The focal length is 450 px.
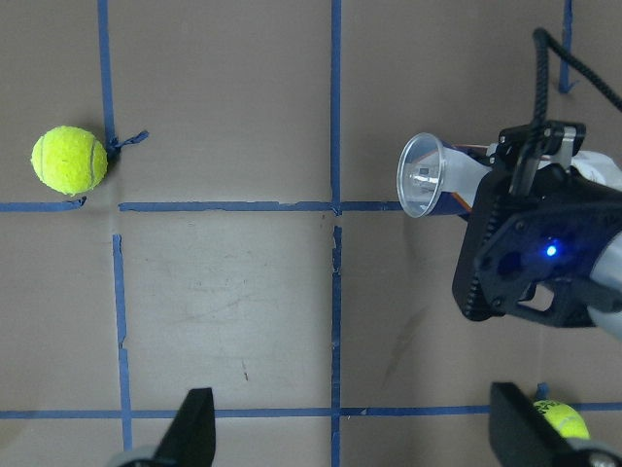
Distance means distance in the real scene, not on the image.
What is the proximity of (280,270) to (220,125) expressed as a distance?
0.17 meters

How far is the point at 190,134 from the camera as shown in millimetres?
477

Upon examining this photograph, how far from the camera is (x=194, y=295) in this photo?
19.67 inches

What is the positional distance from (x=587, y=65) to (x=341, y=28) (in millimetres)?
265

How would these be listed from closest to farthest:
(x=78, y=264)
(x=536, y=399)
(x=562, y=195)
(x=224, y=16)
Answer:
1. (x=562, y=195)
2. (x=224, y=16)
3. (x=78, y=264)
4. (x=536, y=399)

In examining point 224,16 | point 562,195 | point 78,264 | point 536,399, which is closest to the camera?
point 562,195

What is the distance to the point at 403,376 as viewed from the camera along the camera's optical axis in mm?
518

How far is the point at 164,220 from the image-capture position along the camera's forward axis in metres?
0.49

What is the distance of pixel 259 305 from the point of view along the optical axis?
503 mm

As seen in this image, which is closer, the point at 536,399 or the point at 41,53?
the point at 41,53

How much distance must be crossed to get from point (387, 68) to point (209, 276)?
0.29 m

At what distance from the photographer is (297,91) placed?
47.3 centimetres

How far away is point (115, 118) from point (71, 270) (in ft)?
0.57

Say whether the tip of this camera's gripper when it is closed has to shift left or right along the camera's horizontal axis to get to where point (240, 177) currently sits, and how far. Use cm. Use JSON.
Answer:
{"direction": "left", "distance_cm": 9.2}

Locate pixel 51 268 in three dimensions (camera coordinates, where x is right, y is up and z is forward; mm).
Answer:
(-289, -39, 492)

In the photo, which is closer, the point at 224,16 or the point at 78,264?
the point at 224,16

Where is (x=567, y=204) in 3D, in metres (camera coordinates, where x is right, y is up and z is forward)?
(0.145, 0.016, 0.258)

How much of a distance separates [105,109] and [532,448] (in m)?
0.49

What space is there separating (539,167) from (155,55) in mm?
382

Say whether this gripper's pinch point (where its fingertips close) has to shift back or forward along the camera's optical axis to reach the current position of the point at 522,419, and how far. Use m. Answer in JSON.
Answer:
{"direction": "back", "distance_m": 0.039}

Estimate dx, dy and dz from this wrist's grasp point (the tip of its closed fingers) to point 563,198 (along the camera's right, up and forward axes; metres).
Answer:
(0.136, 0.079, 0.108)

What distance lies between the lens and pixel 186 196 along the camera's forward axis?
48.5 cm

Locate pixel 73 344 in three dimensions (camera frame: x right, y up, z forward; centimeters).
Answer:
(-27.2, -12.6, 50.4)

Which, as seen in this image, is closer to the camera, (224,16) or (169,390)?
(224,16)

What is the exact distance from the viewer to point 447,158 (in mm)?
383

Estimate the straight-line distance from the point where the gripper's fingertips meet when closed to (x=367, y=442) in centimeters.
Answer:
41.6

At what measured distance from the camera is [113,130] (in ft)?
1.55
